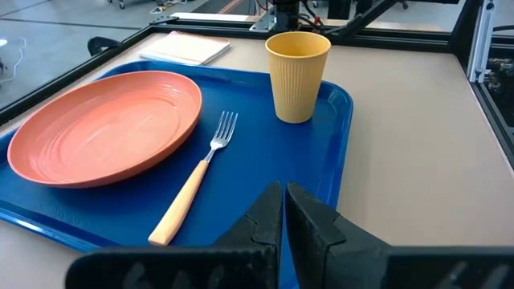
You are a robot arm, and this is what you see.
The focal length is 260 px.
Query: Could a parallel gripper set to 10cm close around the cup? Reply YES or NO.
Result: YES
Query: What's the physical length of the cup, in cm?
Result: 12.7cm
Query: Checking: how far is the plate at pixel (115,125) from the fork at pixel (169,225), in cm?
Result: 22.6cm
